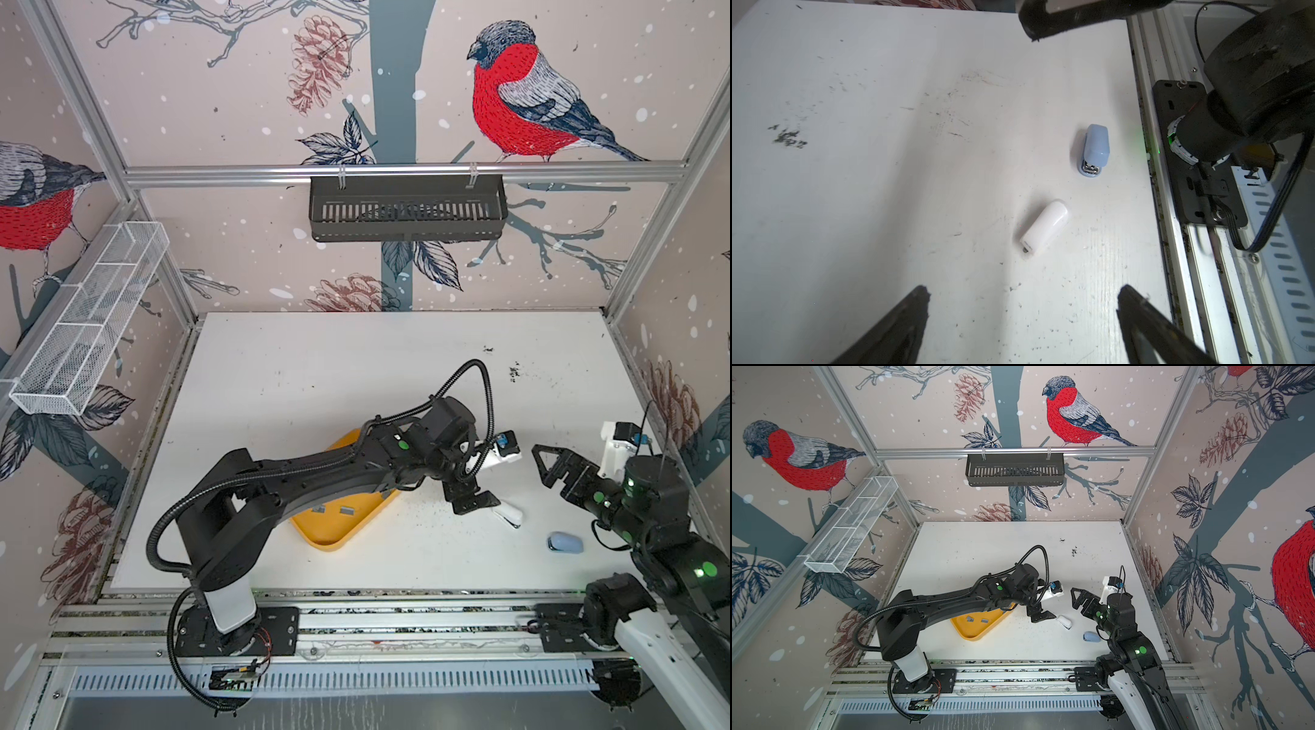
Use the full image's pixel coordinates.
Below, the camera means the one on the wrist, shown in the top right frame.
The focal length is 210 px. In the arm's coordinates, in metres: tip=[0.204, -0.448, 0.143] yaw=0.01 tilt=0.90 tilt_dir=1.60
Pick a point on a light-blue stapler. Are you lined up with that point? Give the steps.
Light-blue stapler: pixel (1095, 151)
Going straight down, the gripper lands at: (1023, 286)
Error right in the image ~ 0.082 m
Error up in the image ~ 0.127 m
Image right, in the arm's axes = (cos(yaw), sin(yaw)) = (cos(0.01), sin(0.01)) = (1.000, 0.010)
Image up, in the arm's axes = (-sin(yaw), cos(yaw)) = (-0.010, 1.000)
Move = error right * image right + error up * image up = 0.082 * (1.000, 0.010) + 0.127 * (-0.010, 1.000) = (0.081, 0.128) m
New position = tip + move = (0.204, -0.448) + (0.081, 0.128) = (0.285, -0.320) m
Distance to move = sqrt(0.081**2 + 0.128**2) = 0.151 m
Lined up (within 0.02 m)? 0.151 >= 0.02, so no
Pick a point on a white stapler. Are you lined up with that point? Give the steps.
White stapler: pixel (1044, 228)
Going straight down, the gripper lands at: (1023, 286)
Error right in the image ~ 0.021 m
Error up in the image ~ 0.049 m
Image right, in the arm's axes = (cos(yaw), sin(yaw)) = (cos(0.01), sin(0.01)) = (1.000, 0.010)
Image up, in the arm's axes = (-sin(yaw), cos(yaw)) = (-0.010, 1.000)
Move = error right * image right + error up * image up = 0.021 * (1.000, 0.010) + 0.049 * (-0.010, 1.000) = (0.021, 0.049) m
New position = tip + move = (0.204, -0.448) + (0.021, 0.049) = (0.225, -0.399) m
Distance to move = sqrt(0.021**2 + 0.049**2) = 0.053 m
Lined up (within 0.02 m)? 0.053 >= 0.02, so no
